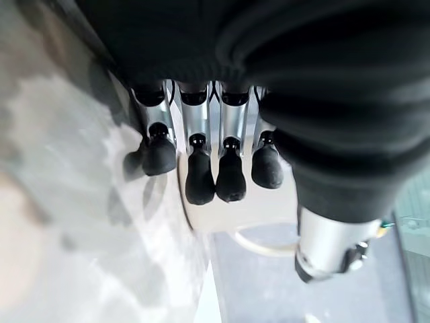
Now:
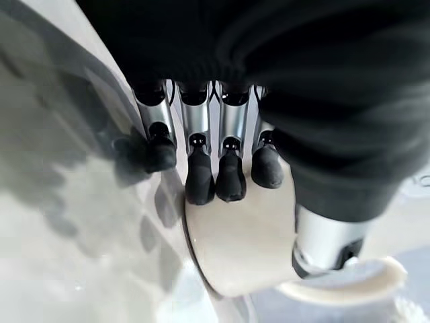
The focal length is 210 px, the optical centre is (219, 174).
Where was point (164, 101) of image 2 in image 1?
on the gripper
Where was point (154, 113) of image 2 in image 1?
on the gripper
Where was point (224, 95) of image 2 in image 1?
on the gripper
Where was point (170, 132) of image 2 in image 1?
on the gripper
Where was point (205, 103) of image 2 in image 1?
on the gripper
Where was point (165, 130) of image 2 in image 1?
on the gripper
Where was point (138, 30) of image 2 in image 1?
on the gripper
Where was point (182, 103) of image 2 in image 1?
on the gripper
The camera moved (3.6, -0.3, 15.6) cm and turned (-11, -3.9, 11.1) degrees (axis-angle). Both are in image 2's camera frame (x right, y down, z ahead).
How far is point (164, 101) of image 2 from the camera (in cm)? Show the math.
Match in image 1: it moves with the camera, so can't triangulate
Estimated depth ≈ 10.5 cm
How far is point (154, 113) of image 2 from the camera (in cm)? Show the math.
Match in image 1: it moves with the camera, so can't triangulate
Estimated depth ≈ 10.6 cm
